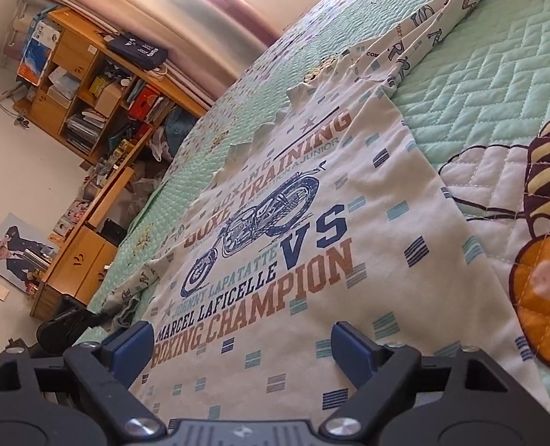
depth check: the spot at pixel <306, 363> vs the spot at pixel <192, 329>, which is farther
The spot at pixel <192, 329>
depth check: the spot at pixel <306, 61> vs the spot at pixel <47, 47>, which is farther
The spot at pixel <47, 47>
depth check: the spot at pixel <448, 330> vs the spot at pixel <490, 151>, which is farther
The spot at pixel <490, 151>
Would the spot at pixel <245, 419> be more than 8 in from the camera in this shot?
No
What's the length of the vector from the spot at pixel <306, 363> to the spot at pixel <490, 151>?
~5.4 in
